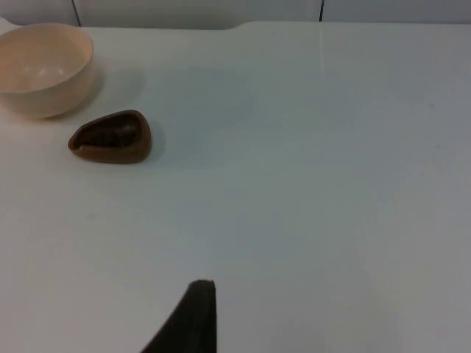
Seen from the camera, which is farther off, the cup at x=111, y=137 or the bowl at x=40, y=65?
bowl
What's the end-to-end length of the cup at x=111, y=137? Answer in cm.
9.2
